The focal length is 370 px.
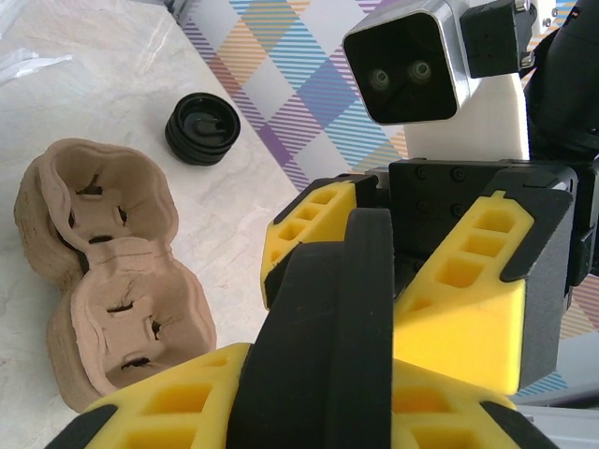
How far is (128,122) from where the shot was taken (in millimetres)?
482

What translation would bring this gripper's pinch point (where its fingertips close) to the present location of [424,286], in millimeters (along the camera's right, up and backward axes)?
(35, 18, -8)

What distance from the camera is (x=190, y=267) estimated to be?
0.438 m

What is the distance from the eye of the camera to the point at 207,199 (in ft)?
1.672

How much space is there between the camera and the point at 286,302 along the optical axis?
79mm

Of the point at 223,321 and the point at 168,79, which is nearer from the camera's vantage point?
the point at 223,321

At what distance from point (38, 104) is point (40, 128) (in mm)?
35

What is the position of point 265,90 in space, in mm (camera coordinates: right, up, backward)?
(-56, 264, -715)

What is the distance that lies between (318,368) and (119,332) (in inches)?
10.85

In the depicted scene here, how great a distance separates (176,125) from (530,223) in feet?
1.466

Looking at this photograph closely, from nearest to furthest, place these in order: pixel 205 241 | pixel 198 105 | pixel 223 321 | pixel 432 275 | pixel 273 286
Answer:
pixel 432 275 → pixel 273 286 → pixel 223 321 → pixel 205 241 → pixel 198 105

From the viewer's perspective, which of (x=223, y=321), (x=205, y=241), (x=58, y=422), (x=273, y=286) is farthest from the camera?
(x=205, y=241)

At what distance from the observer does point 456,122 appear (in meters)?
0.156

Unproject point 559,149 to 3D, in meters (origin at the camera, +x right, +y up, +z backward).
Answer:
(0.130, 0.038, -0.179)

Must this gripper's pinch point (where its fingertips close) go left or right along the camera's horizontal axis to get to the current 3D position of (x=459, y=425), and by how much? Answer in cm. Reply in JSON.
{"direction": "right", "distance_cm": 2.5}

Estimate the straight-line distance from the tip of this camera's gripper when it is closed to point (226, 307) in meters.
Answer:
0.367

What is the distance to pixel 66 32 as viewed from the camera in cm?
48.7

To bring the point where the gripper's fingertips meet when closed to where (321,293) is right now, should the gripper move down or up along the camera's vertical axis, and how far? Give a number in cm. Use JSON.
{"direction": "up", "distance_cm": 2.1}

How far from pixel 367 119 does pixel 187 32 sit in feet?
1.388

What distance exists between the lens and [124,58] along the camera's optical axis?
21.08 inches

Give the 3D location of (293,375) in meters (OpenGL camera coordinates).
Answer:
(0.000, -0.027, -0.066)

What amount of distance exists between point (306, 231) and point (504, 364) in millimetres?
79

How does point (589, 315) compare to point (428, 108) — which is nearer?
point (428, 108)

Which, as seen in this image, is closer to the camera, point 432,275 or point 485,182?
point 432,275

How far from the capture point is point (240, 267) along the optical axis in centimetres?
48.8

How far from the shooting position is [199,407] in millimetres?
70

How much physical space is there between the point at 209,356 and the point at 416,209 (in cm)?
11.8
